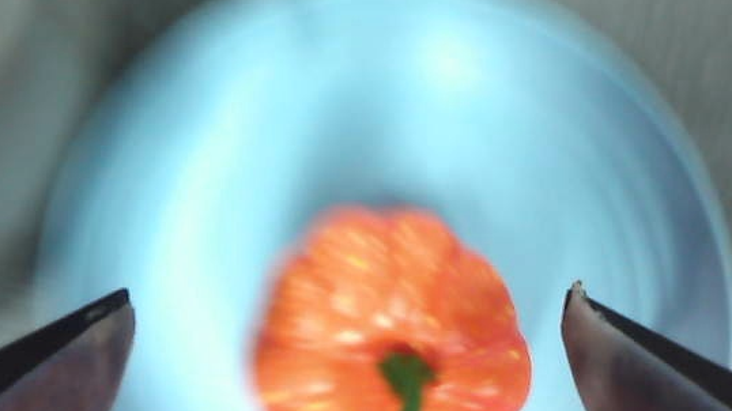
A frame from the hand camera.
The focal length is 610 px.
end effector to the plate located at <383, 95> axial (centimeters):
9.6
planar fingertip move to the pumpkin located at <383, 340> (centimeters; count left and down as positive):
(-0.8, 1.7)
the pumpkin located at <383, 340> forward distance from tips along the tool axis (centimeters):
1.1
Fingers up or down in cam image for the plate located at <383, 95>:
up
the plate located at <383, 95> side-to-side offset relative to the gripper (centimeters; positive means left):
-1.1
